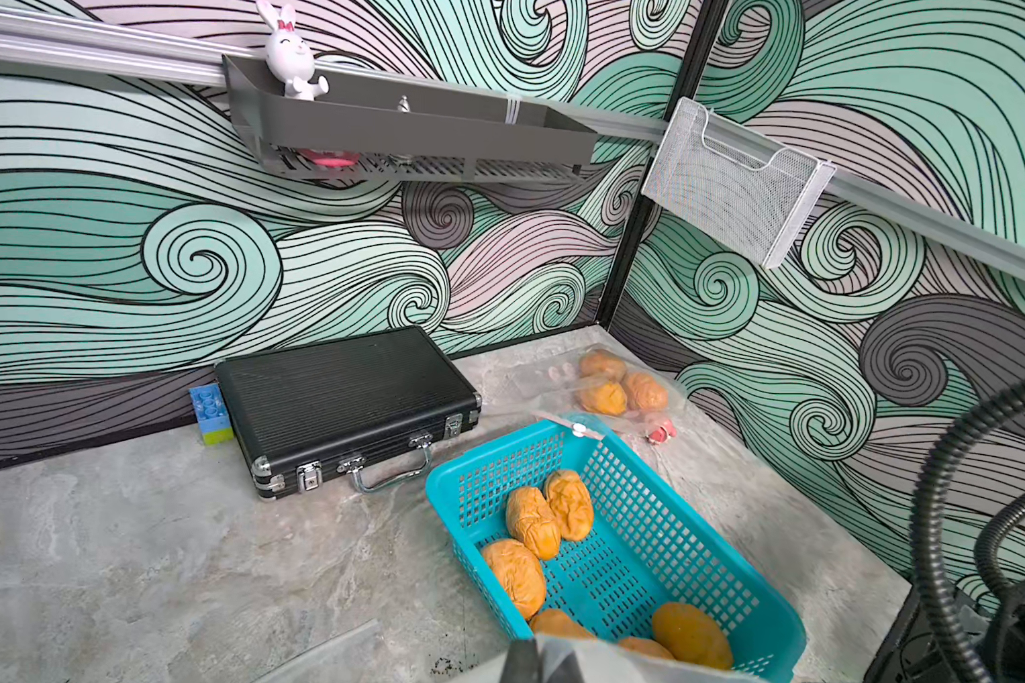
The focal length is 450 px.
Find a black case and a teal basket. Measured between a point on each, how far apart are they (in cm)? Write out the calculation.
Black case: at (340, 405), depth: about 58.3 cm
Teal basket: at (654, 556), depth: about 56.6 cm
Gap across the image: about 43.8 cm
Depth gap = 58.3 - 56.6 = 1.7 cm
Straight-line distance = sqrt(gap across the image^2 + depth gap^2) = sqrt(43.8^2 + 1.7^2) = 43.8 cm
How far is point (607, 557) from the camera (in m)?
0.585
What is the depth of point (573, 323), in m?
1.031
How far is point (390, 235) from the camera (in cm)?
65.6
